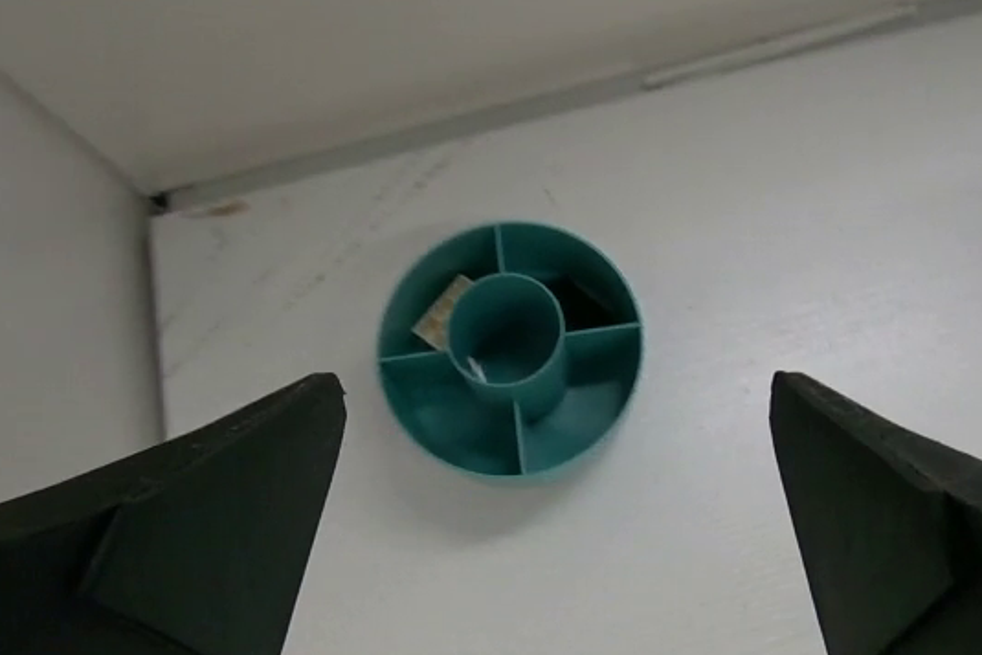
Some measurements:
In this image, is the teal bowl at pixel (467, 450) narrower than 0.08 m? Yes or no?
No.
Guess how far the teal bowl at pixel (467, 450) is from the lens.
0.449 m.
